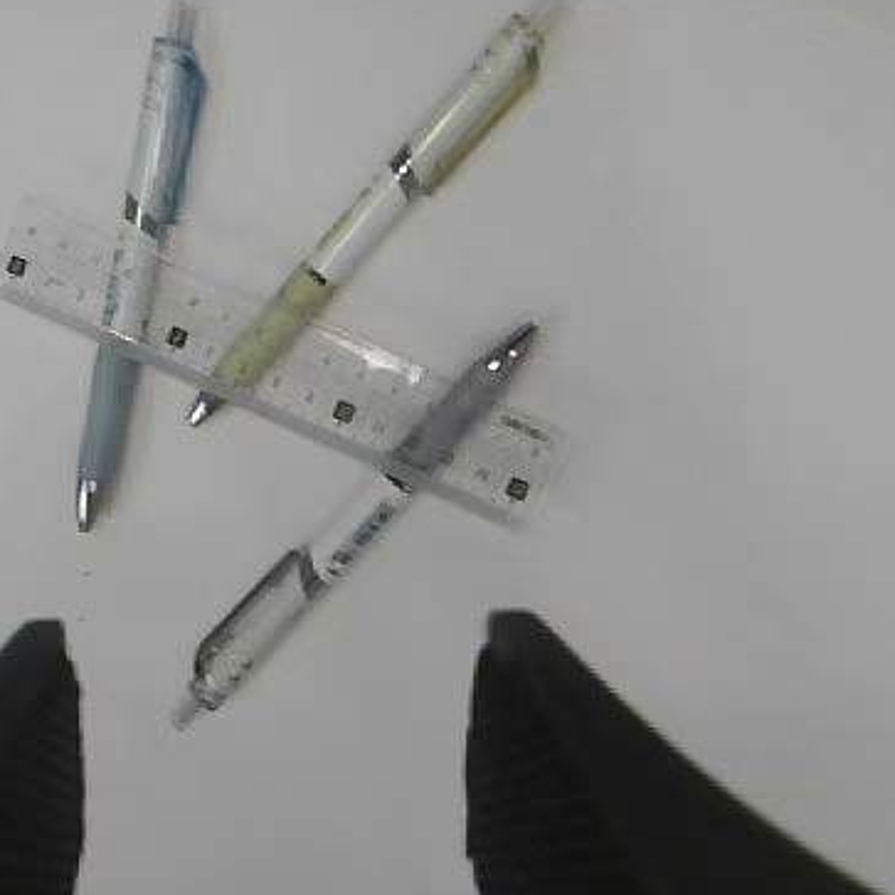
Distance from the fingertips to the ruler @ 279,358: 21 centimetres.
